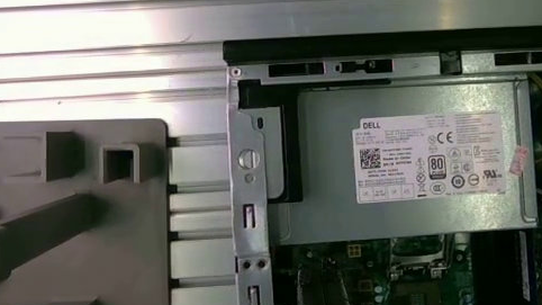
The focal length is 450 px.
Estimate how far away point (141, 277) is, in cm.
36.8
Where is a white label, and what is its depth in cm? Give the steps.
Position in the image: (410, 158)
Endpoints: (354, 161), (503, 150)
Span in the image = sqrt((503 - 354)**2 + (161 - 150)**2) = 149 px
Physical span ~ 7.7 cm
Depth = focal length * physical span / span in the image = 450 * 7.7 / 149 = 23.3 cm
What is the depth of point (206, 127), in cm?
38.0
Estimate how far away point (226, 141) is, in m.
0.381
